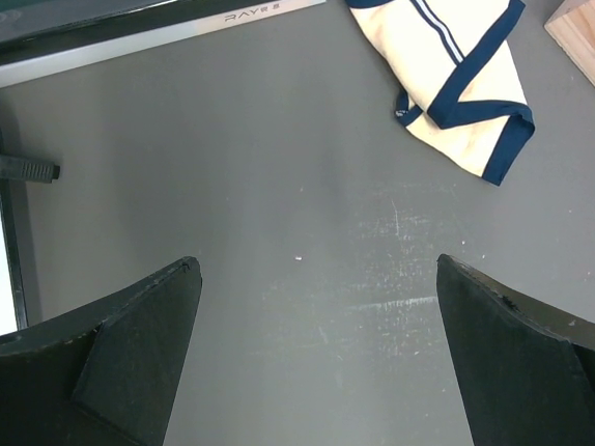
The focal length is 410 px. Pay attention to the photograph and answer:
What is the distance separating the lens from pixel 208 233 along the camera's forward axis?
282mm

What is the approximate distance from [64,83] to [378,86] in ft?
0.69

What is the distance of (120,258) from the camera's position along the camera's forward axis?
0.901 ft

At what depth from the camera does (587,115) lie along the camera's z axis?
0.32 metres

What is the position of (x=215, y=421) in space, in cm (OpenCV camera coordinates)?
(-5.8, 14.1, 29.2)

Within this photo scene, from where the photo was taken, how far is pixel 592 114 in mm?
322

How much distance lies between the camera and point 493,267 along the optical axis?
31.7 centimetres

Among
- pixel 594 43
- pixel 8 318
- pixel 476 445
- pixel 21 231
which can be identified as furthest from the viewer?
pixel 594 43

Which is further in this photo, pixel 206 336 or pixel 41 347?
pixel 206 336

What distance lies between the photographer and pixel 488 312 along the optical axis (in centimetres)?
10.1

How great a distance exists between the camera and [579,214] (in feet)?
1.07

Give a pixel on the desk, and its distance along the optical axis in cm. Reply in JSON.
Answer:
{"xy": [236, 171], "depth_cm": 28.2}

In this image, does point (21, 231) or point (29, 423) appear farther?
point (21, 231)

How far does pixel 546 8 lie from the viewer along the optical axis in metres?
0.31

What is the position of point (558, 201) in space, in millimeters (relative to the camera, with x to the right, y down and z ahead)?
(215, -17, 322)

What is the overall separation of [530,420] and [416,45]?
25.7 cm

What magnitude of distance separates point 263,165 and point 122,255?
0.11 m
